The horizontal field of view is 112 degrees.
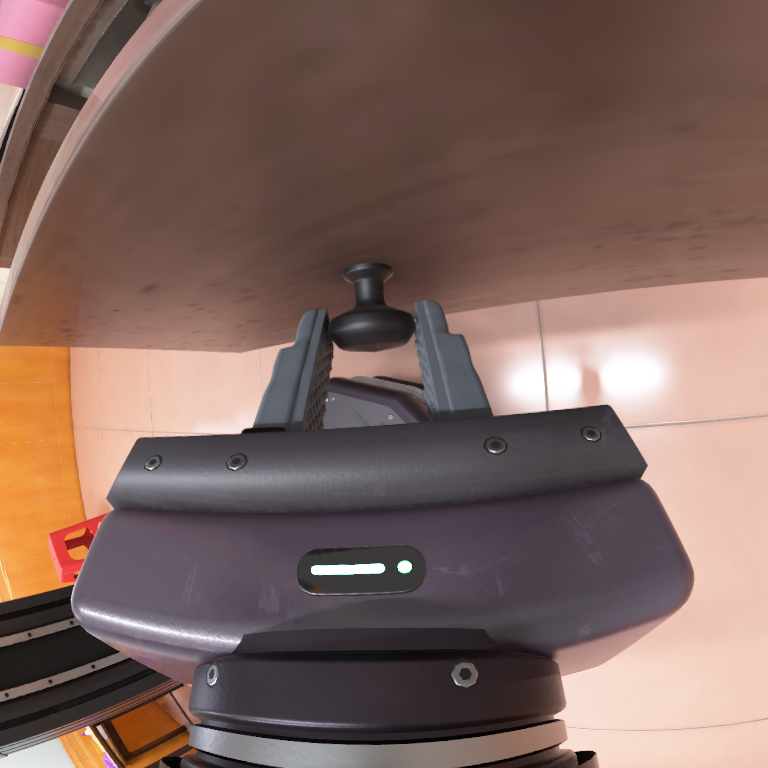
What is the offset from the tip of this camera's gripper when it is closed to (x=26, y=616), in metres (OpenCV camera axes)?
(-0.410, 0.294, 0.098)

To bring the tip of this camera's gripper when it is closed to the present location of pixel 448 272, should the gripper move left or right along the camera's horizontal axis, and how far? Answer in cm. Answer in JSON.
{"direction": "right", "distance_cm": 3.2}

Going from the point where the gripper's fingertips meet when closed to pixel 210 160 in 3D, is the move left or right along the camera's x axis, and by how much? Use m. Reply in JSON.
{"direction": "left", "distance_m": 0.030}

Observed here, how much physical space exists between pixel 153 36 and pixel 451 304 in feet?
0.683

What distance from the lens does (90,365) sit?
2.072m

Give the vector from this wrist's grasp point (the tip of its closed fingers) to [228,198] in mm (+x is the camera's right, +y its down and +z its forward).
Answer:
(-33, -20, -80)

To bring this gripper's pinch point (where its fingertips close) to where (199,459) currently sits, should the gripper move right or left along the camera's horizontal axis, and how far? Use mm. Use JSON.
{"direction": "left", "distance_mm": 33}

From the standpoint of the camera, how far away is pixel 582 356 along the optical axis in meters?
0.689

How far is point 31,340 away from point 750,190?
35.1cm

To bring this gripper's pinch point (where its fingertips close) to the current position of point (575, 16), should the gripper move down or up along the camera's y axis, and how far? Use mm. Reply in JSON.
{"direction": "up", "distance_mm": 26}

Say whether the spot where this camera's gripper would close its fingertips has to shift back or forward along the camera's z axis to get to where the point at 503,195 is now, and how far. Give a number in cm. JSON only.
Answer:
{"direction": "back", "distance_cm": 7.1}

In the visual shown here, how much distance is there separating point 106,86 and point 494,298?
0.207 meters

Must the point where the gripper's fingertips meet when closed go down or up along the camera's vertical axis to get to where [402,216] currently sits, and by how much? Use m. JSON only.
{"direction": "up", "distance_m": 0.023}

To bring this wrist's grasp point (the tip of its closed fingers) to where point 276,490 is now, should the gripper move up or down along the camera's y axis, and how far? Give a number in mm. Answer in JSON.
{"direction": "down", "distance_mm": 43}

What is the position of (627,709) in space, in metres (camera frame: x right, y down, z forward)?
(0.591, 0.790, 0.584)

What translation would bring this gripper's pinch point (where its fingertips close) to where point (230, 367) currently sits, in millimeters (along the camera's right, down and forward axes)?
(-500, -30, 1061)

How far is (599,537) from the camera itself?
5.2 centimetres

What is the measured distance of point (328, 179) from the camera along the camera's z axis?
0.080m

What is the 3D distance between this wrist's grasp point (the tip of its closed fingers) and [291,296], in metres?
0.047

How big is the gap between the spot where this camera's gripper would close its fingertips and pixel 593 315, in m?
0.664
